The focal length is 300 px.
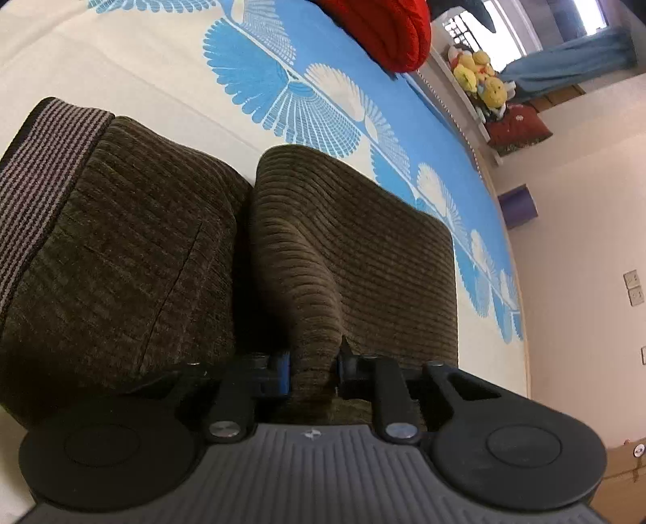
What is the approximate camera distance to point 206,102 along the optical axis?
0.752ft

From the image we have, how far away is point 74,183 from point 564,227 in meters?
1.879

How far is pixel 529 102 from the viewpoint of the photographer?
56.59 inches

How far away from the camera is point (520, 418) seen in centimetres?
5.4

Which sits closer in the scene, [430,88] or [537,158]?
[430,88]

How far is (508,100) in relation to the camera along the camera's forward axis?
141.2 centimetres

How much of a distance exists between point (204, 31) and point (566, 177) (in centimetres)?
194.8

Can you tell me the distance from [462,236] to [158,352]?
2.362 feet

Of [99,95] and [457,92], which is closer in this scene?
[99,95]

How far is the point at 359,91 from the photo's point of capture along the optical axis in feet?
1.646

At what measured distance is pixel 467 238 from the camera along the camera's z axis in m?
0.724

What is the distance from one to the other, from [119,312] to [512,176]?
73.73 inches

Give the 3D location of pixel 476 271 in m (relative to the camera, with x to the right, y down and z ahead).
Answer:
(0.411, 0.003, 0.697)

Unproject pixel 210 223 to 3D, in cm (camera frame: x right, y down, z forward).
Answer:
(-5.8, -2.6, 15.8)

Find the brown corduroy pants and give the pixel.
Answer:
(355,258)

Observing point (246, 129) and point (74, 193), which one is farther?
point (246, 129)

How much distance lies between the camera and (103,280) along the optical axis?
0.355 ft

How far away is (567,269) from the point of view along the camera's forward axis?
45.90 inches

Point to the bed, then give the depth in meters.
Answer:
(121, 69), 0.167 meters
